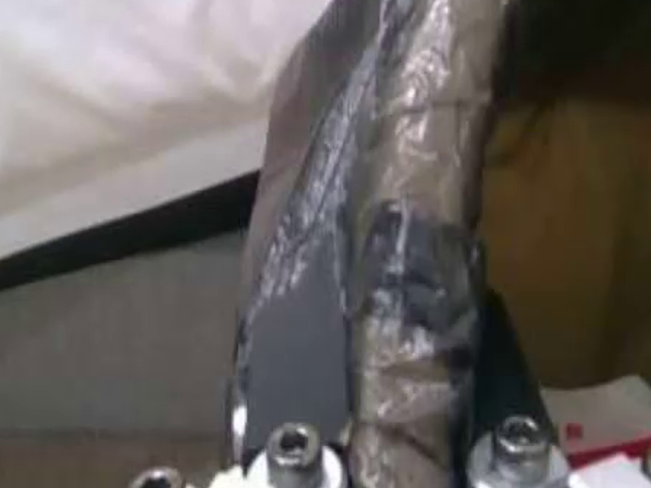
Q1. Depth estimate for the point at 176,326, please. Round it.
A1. 63 cm.

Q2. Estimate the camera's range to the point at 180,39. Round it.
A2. 42 cm.

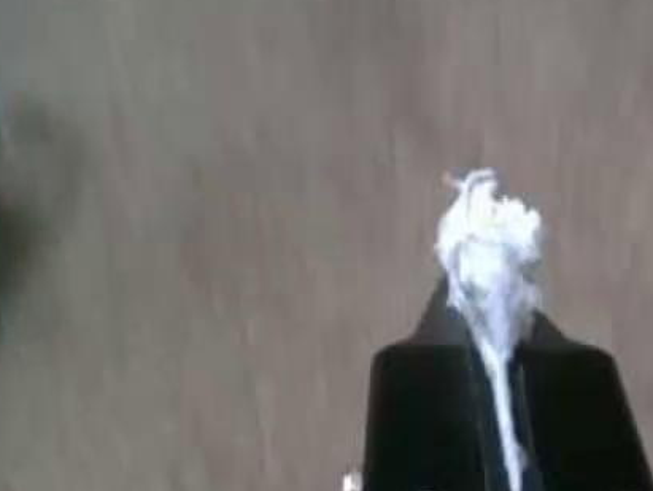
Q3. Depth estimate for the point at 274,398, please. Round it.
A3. 22 cm.

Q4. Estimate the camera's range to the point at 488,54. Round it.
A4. 28 cm.

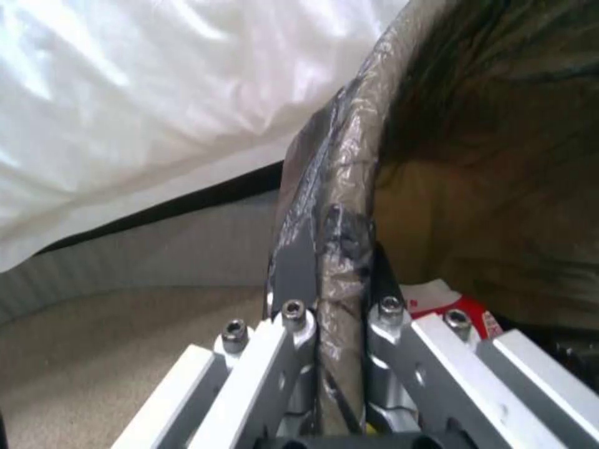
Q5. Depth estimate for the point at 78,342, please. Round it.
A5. 56 cm.

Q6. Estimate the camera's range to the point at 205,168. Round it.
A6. 45 cm.

